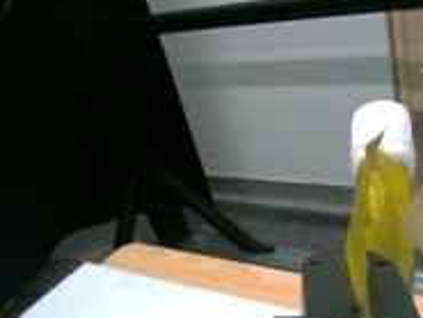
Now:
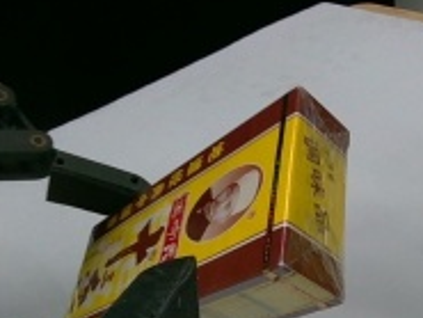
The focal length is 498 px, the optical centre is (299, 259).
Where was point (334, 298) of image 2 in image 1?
out of view
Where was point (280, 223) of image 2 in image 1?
out of view
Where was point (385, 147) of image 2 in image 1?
out of view
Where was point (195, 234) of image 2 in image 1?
out of view
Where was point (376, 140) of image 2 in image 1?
out of view
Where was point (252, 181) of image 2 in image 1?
out of view
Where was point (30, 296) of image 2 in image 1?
out of view
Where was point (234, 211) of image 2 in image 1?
out of view
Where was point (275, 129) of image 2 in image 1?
out of view
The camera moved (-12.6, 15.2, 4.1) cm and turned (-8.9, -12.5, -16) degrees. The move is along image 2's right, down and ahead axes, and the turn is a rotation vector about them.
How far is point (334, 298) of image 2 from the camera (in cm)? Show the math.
Same point in image 1: out of view, so can't triangulate
Depth by eye ≈ 12.4 cm
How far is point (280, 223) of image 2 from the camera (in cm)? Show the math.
Same point in image 1: out of view, so can't triangulate
Depth by eye ≈ 11.7 cm
